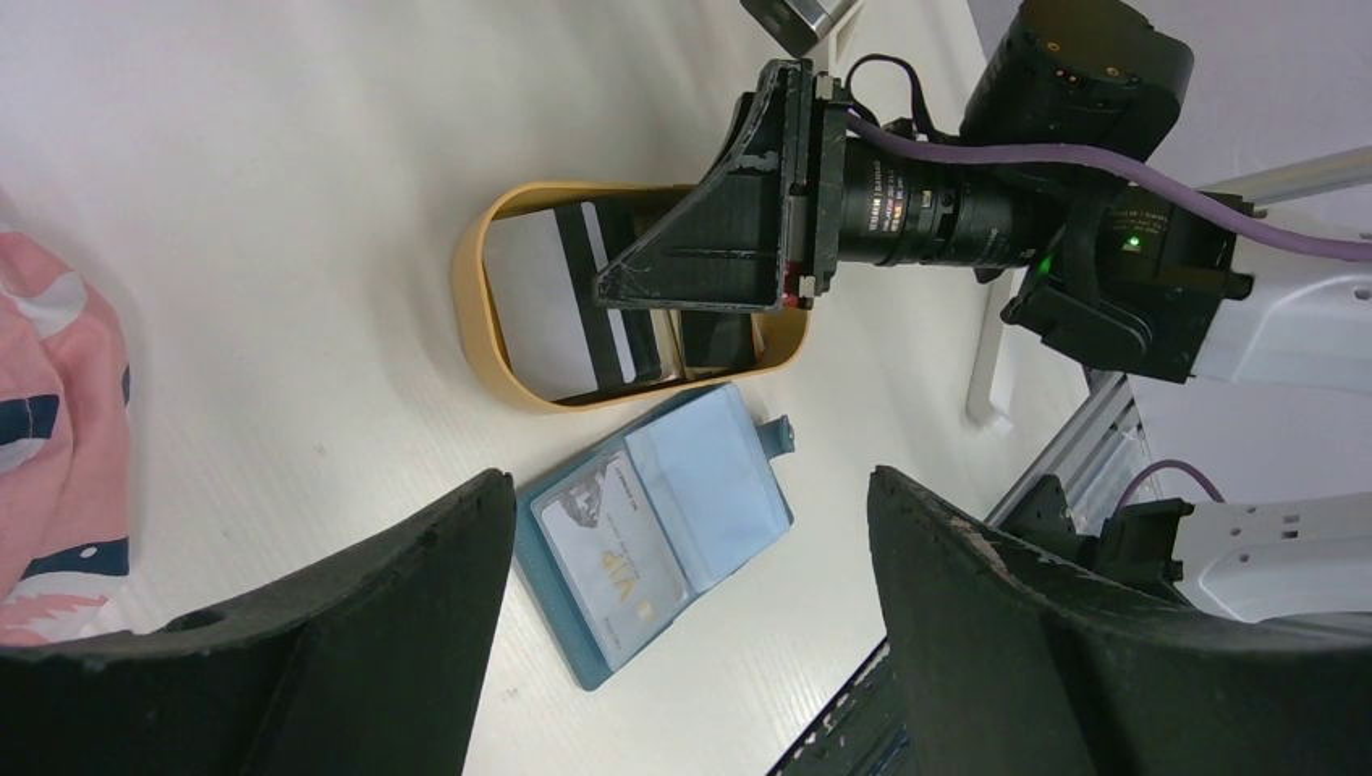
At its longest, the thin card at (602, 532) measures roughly 9.4 cm.
